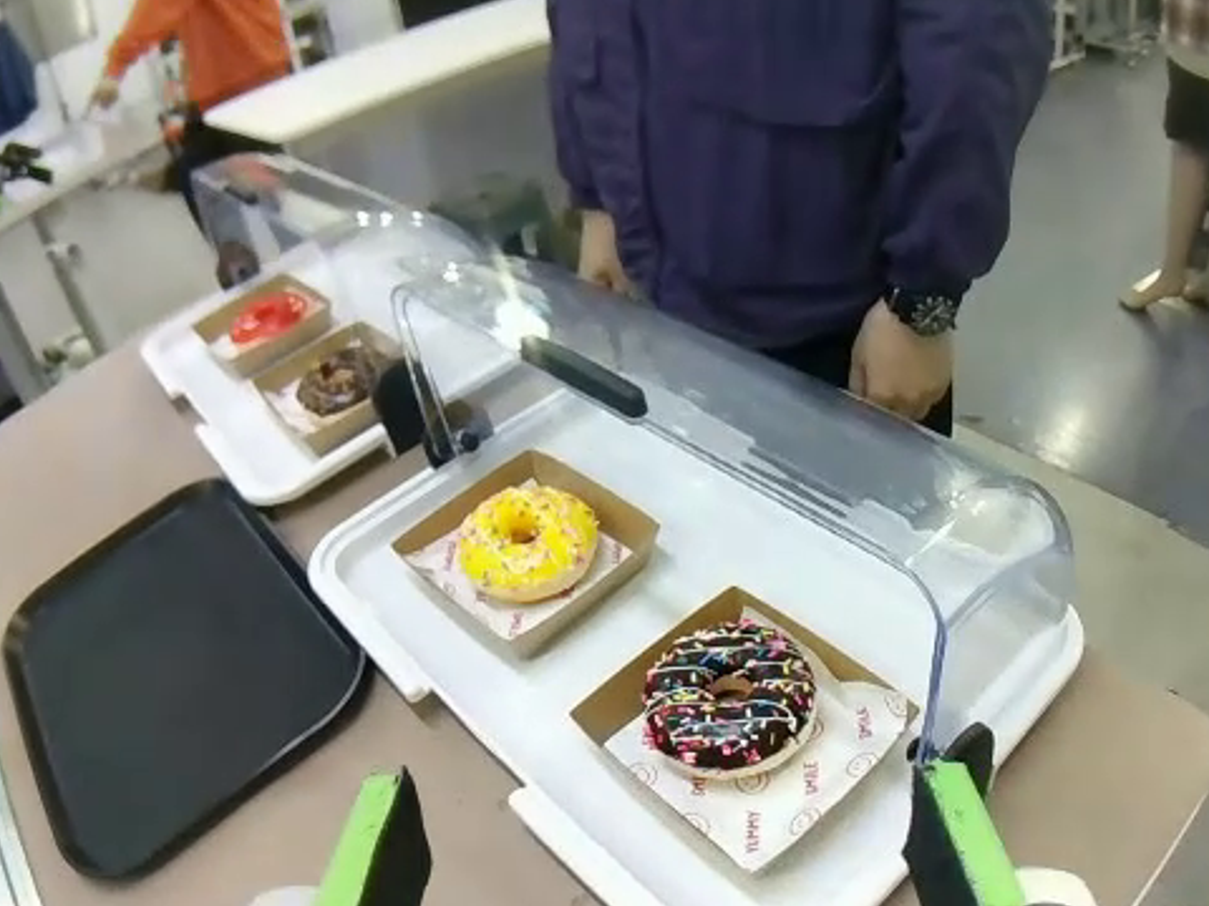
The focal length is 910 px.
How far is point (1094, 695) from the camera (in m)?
0.497
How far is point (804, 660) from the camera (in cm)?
49.1
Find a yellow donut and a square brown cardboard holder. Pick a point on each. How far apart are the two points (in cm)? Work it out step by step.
Yellow donut: at (530, 539), depth ≈ 60.9 cm
Square brown cardboard holder: at (618, 519), depth ≈ 61.0 cm
Difference across the image ≈ 6.2 cm
Depth difference = 61.0 − 60.9 = 0.1 cm
Total distance = √(difference across the image² + depth difference²) = √(6.2² + 0.1²) = 6.2 cm
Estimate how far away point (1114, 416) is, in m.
2.054
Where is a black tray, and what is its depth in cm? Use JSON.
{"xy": [177, 660], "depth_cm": 57.8}
